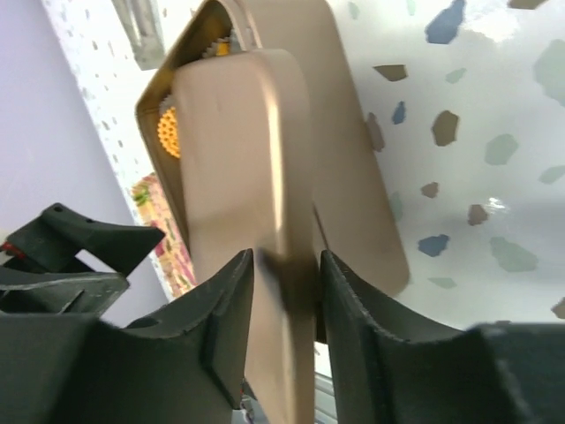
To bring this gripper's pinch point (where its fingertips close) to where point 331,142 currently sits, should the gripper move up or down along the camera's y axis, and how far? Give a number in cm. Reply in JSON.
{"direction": "up", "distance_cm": 5.5}

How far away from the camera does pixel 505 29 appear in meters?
0.125

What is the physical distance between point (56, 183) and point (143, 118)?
0.517 meters

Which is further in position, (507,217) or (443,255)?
(443,255)

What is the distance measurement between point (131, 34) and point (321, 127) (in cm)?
26.4

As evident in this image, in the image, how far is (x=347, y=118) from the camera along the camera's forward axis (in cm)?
17.9

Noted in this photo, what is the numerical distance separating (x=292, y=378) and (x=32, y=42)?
85.0cm

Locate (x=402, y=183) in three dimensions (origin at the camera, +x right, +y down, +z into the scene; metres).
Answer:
(0.059, -0.018, 0.182)

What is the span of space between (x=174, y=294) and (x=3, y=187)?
1.222 feet

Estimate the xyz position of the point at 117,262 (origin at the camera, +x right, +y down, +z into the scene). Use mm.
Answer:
(-170, 45, 343)

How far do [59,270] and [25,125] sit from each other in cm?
51.3

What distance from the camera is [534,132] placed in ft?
0.424

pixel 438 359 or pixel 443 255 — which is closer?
pixel 438 359

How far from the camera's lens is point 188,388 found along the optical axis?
0.205 feet

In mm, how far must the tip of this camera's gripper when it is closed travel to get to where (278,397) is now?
66

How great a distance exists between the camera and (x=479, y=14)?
12.9cm

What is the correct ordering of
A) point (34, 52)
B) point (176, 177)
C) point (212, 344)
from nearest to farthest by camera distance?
point (212, 344) → point (176, 177) → point (34, 52)

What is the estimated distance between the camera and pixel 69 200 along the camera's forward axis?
68.9cm

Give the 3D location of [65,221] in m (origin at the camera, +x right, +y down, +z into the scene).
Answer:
(-0.213, 0.004, 0.327)

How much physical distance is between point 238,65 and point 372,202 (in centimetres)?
9.6

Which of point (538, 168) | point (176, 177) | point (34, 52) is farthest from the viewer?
point (34, 52)

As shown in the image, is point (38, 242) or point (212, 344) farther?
point (38, 242)

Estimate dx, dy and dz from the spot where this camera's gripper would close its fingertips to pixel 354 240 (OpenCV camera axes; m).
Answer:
(0.034, -0.006, 0.027)

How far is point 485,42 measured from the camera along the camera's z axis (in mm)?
131

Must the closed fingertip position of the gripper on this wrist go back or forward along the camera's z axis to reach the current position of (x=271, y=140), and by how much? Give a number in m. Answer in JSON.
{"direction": "back", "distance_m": 0.026}

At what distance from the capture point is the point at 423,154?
167 millimetres

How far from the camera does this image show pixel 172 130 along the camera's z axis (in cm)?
29.3
